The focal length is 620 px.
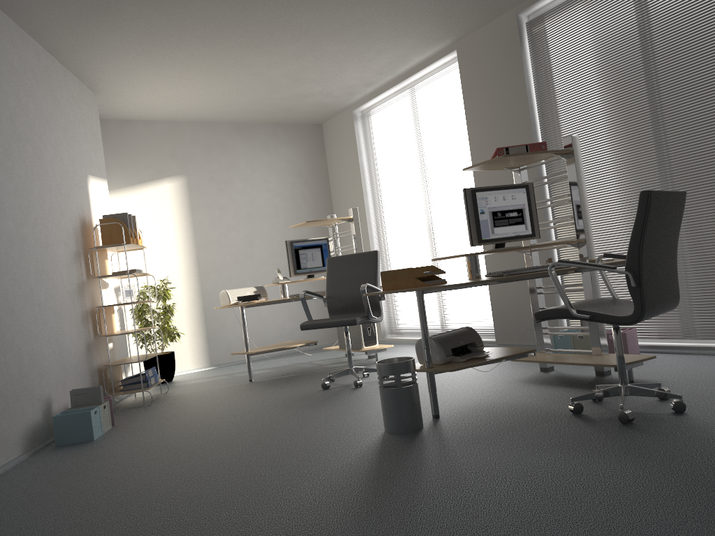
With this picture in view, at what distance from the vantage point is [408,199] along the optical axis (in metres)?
7.28

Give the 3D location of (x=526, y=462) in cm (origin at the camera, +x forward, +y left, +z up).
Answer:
(250, -68, -78)

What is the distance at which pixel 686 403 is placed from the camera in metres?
3.06

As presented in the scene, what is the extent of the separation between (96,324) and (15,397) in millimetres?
1451

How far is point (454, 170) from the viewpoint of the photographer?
6.35 metres

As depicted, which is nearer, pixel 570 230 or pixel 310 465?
pixel 310 465

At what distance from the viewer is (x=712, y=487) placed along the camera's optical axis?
201cm

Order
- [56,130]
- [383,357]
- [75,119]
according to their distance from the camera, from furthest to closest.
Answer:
[383,357] > [75,119] > [56,130]

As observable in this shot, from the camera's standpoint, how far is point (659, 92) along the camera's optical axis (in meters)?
4.43

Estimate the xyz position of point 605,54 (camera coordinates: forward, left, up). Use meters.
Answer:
(4.75, -1.91, 1.64)

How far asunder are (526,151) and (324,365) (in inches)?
127

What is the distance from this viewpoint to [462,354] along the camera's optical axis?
366 centimetres

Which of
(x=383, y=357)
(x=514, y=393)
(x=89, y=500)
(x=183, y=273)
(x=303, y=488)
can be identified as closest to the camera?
(x=303, y=488)

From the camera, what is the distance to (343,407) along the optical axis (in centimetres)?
405

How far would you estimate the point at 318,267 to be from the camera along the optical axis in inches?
252

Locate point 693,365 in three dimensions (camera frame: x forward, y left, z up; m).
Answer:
(3.95, -2.14, -0.62)

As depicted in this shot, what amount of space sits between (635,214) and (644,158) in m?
0.42

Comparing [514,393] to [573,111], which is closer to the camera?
[514,393]

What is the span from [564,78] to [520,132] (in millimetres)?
580

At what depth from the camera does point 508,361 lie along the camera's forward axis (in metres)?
5.02

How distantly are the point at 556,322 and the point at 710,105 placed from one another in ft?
6.77

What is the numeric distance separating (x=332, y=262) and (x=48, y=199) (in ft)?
7.45

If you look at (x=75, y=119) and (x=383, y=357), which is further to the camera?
(x=383, y=357)
